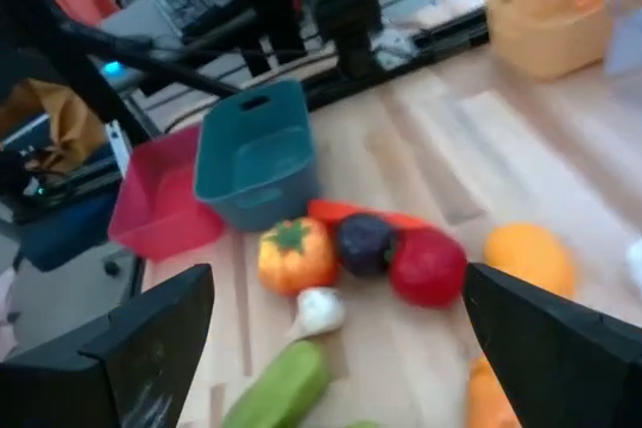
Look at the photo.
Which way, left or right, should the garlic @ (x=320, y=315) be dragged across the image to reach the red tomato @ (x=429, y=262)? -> Right.
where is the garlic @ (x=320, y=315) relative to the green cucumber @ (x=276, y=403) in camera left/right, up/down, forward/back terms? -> Right: 3.5 cm / up: 5.6 cm / forward: 4.2 cm.
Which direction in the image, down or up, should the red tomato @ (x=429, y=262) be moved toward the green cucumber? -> Down.
